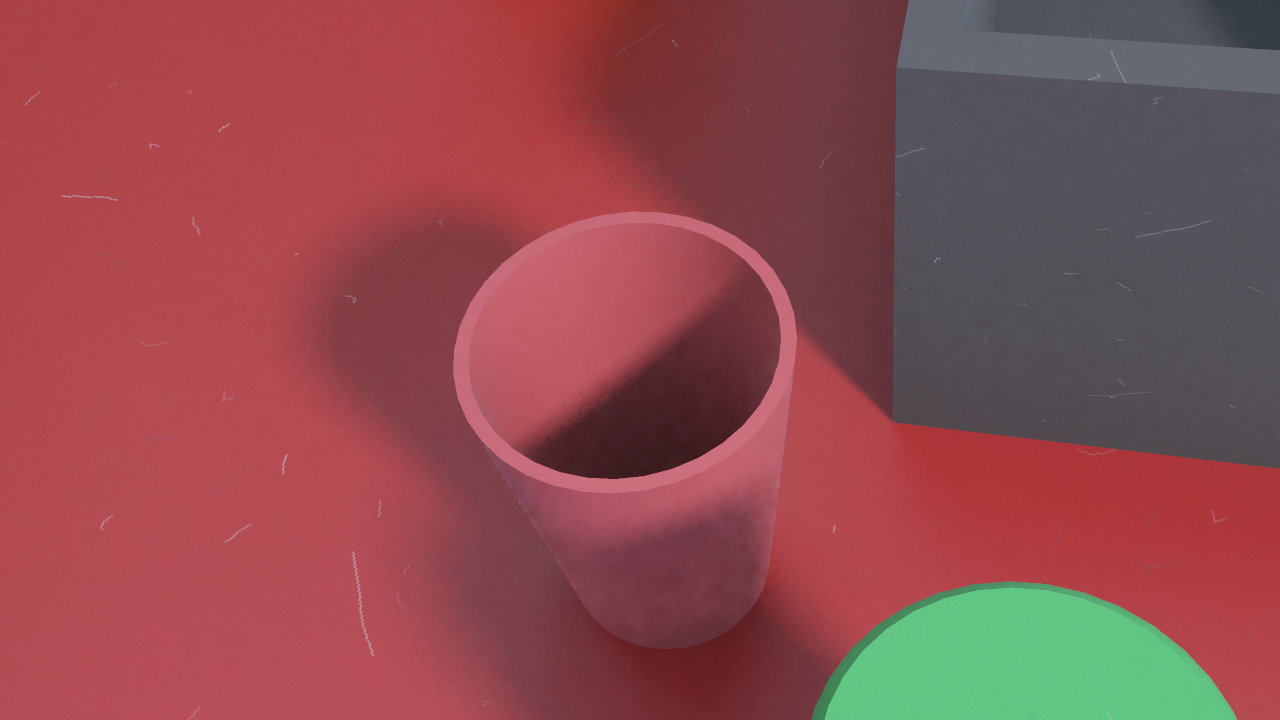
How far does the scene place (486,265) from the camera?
0.436 m

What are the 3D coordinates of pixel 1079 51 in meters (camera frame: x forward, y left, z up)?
(0.291, -0.080, 0.056)

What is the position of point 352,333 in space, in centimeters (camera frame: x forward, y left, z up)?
(42.8, 7.7, 0.7)

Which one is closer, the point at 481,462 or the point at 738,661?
the point at 738,661

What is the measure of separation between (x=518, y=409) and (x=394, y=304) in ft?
0.352

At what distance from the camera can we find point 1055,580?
0.361 metres

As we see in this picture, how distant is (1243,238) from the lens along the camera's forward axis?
1.019 feet

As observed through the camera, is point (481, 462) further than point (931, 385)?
Yes

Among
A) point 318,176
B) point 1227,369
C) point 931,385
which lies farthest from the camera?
point 318,176

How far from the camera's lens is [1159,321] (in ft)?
1.105

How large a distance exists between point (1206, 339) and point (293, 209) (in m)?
0.252

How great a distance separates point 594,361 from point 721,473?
0.066 m

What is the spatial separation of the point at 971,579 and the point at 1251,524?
0.213 ft

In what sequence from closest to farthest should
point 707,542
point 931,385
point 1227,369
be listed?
point 707,542
point 1227,369
point 931,385

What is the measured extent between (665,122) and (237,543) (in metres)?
0.169

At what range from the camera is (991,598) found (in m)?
0.223

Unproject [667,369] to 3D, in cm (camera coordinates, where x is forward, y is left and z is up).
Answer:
(35.6, -0.6, -0.2)

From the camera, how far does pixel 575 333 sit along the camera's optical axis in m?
0.343

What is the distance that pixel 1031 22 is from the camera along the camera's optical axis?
460 millimetres

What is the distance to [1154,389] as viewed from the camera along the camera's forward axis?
0.356 m

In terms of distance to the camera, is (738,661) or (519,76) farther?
(519,76)

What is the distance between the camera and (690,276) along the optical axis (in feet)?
1.087

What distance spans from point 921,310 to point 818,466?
0.054m
